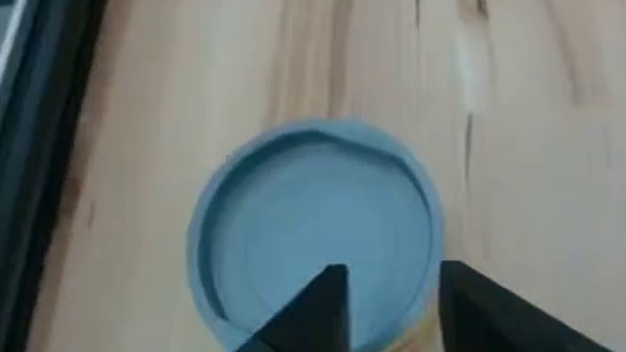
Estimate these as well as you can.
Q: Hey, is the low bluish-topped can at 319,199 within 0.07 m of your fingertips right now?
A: Yes.
